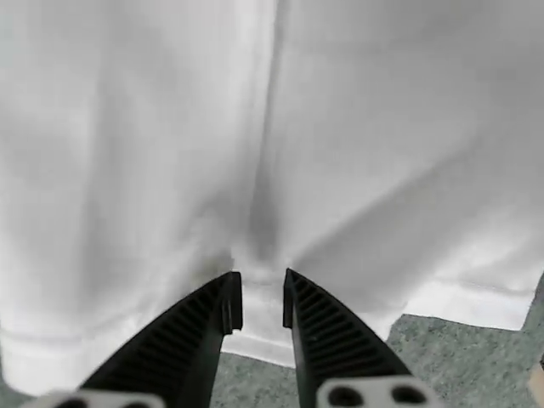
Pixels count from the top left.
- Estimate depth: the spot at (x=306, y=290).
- About 11.8cm.
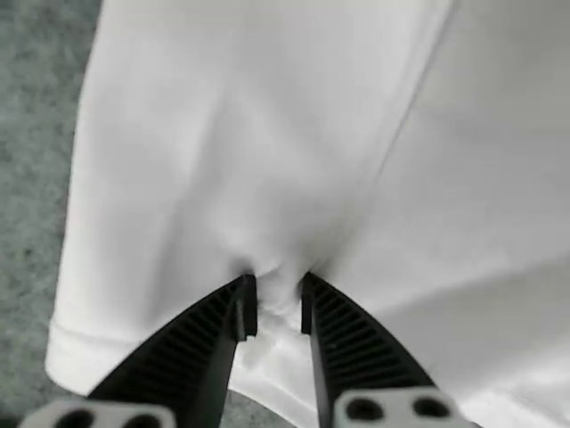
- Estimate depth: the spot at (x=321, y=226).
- About 13.1cm.
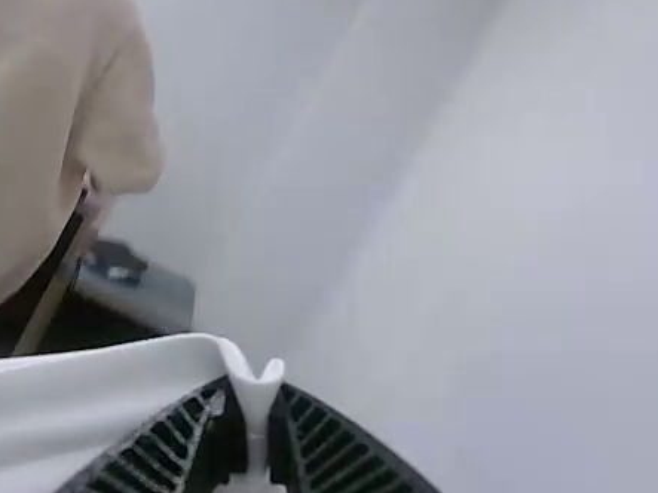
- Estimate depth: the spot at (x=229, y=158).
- About 138.5cm.
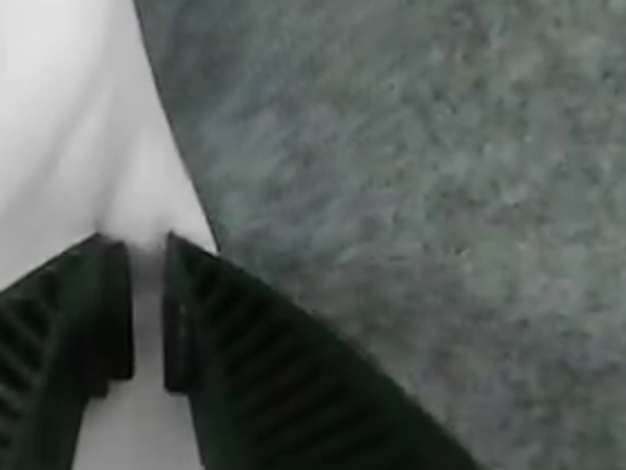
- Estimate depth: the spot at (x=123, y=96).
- About 11.8cm.
